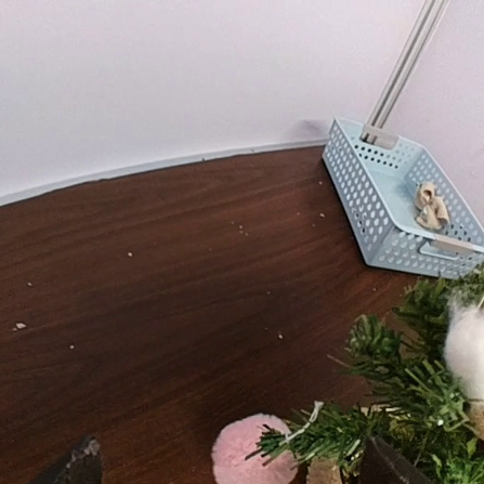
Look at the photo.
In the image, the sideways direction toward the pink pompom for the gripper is right.
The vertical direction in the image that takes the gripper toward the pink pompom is down.
